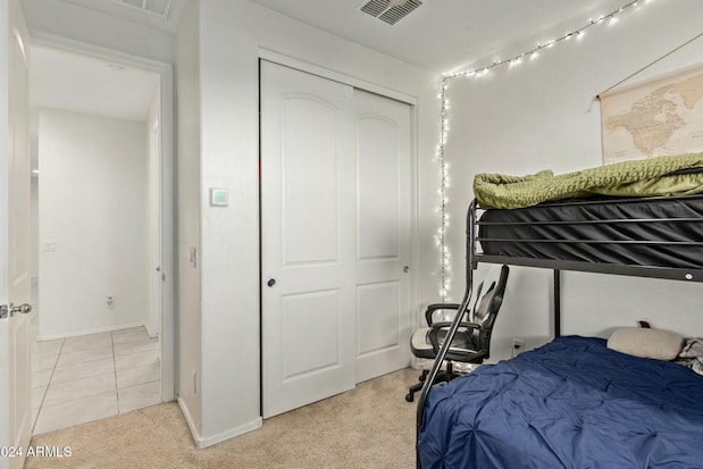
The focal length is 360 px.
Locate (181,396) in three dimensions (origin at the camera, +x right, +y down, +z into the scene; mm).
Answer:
(-1196, 1140, 2533)

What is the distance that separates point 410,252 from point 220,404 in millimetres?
1851

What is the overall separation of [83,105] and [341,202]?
3.39m

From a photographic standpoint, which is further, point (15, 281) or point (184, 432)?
point (184, 432)

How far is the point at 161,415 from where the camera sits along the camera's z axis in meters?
2.42

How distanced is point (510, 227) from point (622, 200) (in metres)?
0.41

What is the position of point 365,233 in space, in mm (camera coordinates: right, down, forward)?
(110, -10, 2853)

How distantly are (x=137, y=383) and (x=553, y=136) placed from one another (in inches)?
146

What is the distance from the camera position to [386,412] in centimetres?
240

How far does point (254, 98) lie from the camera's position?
88.0 inches

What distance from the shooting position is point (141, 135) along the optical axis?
4.62 m

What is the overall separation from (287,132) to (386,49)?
1139mm

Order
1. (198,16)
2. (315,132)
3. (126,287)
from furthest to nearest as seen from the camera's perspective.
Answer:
(126,287) > (315,132) > (198,16)

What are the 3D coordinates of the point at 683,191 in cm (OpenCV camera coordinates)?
(103, -13, 110)

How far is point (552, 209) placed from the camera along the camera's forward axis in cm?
137

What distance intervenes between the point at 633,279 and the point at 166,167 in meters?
3.14

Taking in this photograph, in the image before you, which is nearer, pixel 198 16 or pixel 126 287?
pixel 198 16

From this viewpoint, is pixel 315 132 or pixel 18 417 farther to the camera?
pixel 315 132

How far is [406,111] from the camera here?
312 cm

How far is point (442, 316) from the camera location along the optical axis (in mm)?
3221

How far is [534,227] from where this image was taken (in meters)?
1.45

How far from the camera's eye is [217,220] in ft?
6.86

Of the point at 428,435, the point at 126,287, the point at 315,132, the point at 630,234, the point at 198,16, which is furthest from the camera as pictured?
the point at 126,287
